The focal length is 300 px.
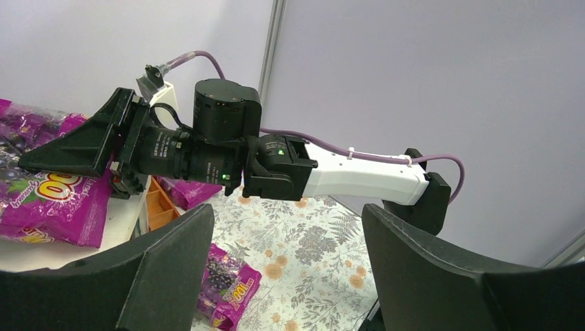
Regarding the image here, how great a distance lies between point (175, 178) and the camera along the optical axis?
335 mm

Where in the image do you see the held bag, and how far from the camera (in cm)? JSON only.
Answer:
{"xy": [42, 201], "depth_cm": 27.2}

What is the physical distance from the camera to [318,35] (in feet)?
3.034

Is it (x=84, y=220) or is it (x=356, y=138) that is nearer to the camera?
(x=84, y=220)

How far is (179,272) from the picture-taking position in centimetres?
10.1

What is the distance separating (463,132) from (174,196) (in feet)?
2.618

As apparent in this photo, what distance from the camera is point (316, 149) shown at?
1.272 feet

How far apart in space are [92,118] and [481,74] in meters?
0.786

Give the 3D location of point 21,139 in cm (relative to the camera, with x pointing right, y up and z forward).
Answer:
(-28.1, 3.0, 30.3)

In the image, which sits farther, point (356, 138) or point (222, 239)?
point (356, 138)

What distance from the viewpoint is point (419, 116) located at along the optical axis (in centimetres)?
82.7

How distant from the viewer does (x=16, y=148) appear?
11.68 inches

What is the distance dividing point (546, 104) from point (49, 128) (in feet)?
2.922

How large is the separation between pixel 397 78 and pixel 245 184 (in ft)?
2.146

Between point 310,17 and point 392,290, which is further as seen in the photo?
point 310,17

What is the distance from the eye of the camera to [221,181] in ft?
1.135

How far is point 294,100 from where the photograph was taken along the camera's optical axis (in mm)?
1074

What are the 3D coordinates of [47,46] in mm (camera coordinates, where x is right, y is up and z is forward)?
(-479, 238, 571)
